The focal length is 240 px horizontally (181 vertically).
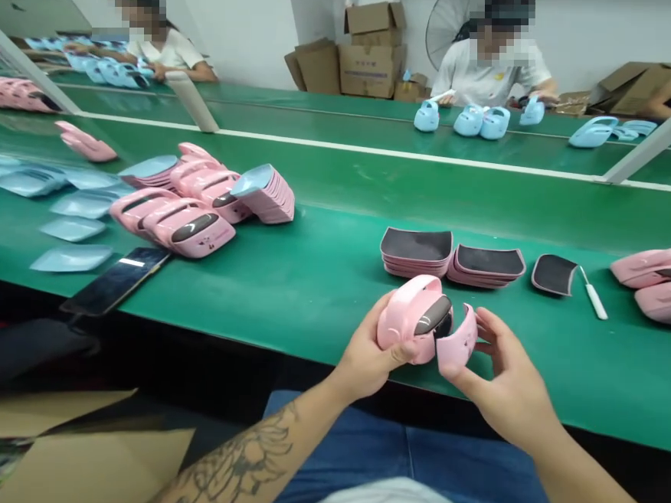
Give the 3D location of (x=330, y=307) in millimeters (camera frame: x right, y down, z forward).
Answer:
(-6, 117, 382)

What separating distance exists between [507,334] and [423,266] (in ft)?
0.503

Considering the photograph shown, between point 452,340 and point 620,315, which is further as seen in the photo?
point 620,315

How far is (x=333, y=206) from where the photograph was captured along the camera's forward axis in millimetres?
582

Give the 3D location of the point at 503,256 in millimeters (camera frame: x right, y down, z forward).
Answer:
(287, 12, 372)

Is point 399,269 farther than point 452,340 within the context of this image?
Yes

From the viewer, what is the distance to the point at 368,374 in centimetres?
24.6

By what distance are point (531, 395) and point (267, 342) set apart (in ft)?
1.068

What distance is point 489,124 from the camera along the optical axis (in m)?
0.787

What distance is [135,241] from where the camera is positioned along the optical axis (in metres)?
0.532

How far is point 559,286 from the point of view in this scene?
358 mm

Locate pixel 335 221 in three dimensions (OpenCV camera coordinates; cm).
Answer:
(0.3, -9.0, 54.6)

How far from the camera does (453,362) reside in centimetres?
21.4

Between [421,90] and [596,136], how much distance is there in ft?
6.916

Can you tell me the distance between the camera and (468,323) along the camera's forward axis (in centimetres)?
24.4

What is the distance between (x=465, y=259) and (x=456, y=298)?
8.7 centimetres

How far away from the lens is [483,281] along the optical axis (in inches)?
13.80

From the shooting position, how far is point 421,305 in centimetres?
26.5

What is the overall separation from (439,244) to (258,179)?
367 mm

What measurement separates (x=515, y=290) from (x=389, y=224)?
0.966ft

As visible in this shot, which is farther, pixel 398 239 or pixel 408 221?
pixel 408 221
